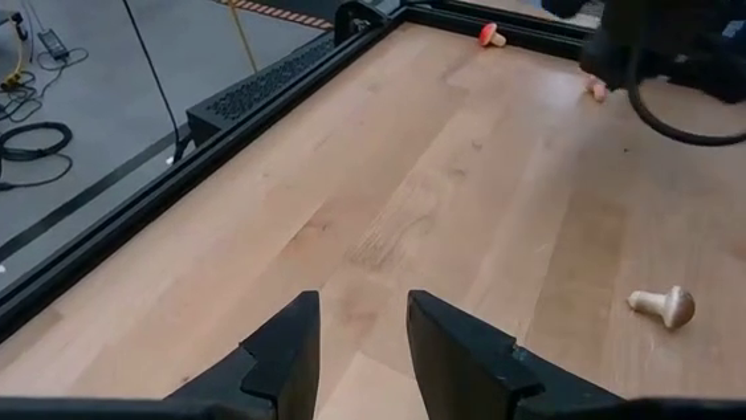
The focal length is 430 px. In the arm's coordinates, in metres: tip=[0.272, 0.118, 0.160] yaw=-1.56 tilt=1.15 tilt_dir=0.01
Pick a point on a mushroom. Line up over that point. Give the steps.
Mushroom: at (673, 305)
Spot straight below the gripper: below the picture
Offset right in the picture ≈ 0.226 m
Offset up in the picture ≈ 0.114 m
Picture right, in the arm's axes = (cos(yaw), sin(yaw)) = (cos(-1.56), sin(-1.56)) = (0.011, -1.000)
Picture up, in the arm's axes = (-sin(yaw), cos(yaw)) = (1.000, 0.011)
Move = offset right · picture right + offset up · picture up = 0.226 · (0.011, -1.000) + 0.114 · (1.000, 0.011) = (0.116, -0.225) m
Target = tip + move = (0.272, 0.118) + (0.116, -0.225) = (0.388, -0.107) m
Distance to move = √(0.116² + (-0.225)²) = 0.253 m
Already lined up (within 0.02 m)? 0.253 ≥ 0.02, so no
